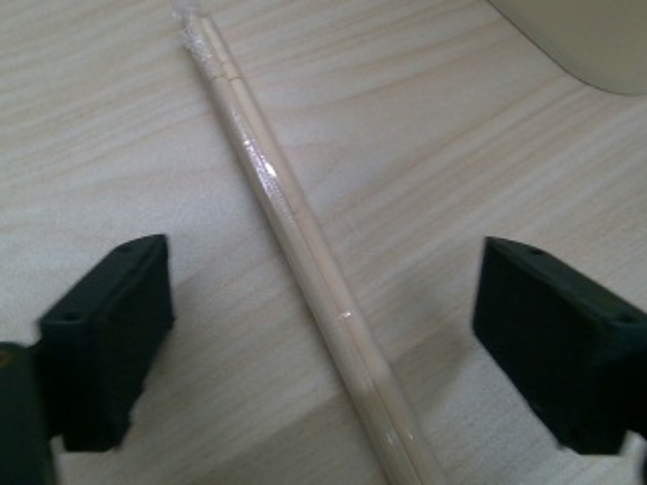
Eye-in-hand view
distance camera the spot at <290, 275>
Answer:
11.0 cm.
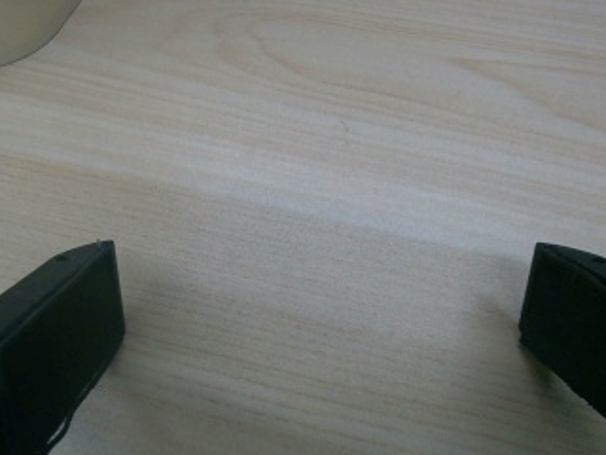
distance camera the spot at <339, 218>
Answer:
13.4 cm.
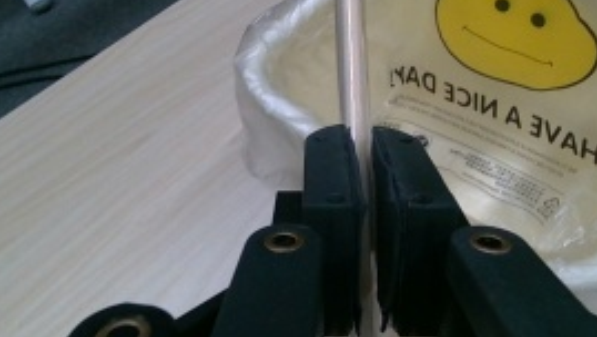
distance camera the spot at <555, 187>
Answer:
29.0 cm.
